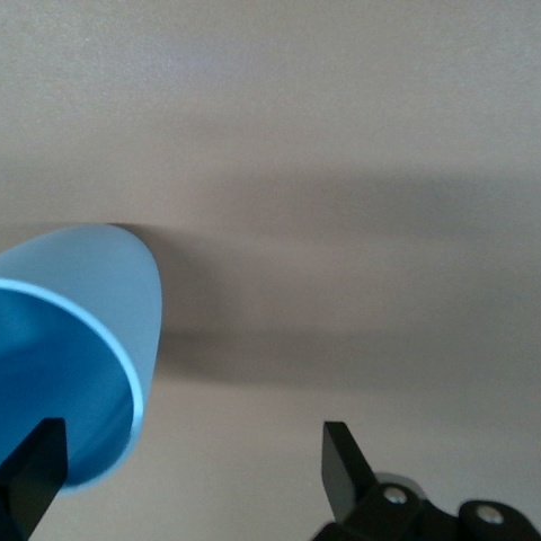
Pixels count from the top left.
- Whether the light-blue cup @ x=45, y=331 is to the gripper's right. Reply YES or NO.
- NO.
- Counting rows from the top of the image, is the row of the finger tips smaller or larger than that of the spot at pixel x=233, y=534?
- Smaller.
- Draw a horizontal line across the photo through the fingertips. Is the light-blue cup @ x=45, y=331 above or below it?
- Above.
